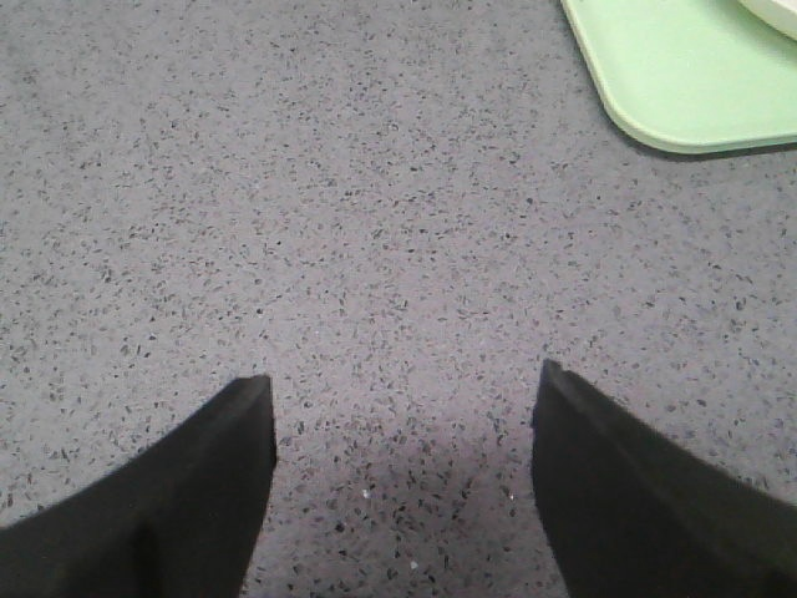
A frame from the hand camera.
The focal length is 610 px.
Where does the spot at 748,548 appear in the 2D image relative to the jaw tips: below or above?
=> Below.
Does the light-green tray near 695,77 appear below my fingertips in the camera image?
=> No.
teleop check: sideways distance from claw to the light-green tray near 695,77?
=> 0.15 meters right.
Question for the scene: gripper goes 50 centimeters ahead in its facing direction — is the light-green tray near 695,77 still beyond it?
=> No.
